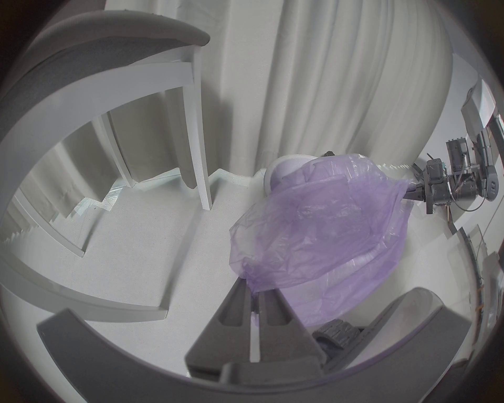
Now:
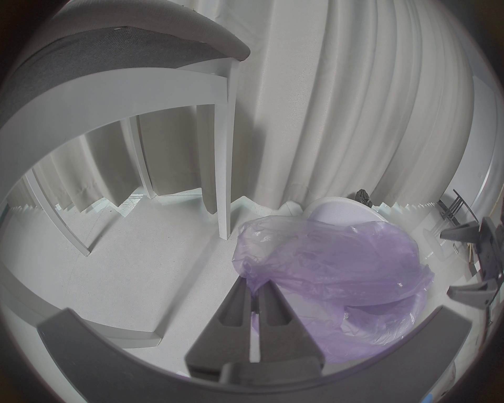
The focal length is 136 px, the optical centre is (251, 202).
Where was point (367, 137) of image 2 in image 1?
[329, 103]
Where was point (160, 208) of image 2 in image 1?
[142, 195]
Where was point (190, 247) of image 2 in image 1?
[178, 222]
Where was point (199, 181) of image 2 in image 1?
[175, 160]
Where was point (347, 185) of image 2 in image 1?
[315, 149]
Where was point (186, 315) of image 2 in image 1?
[185, 282]
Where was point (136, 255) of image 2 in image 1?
[129, 242]
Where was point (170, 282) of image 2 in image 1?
[165, 257]
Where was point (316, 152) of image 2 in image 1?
[282, 119]
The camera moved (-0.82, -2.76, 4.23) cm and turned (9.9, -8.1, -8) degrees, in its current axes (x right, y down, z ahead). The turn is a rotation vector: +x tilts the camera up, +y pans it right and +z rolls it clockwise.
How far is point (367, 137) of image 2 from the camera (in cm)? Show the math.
Same point in image 1: (329, 103)
Lens distortion: too large to triangulate
Estimated depth ≈ 33.3 cm
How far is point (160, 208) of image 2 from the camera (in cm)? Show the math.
Same point in image 1: (142, 195)
Lens distortion: too large to triangulate
Estimated depth ≈ 47.1 cm
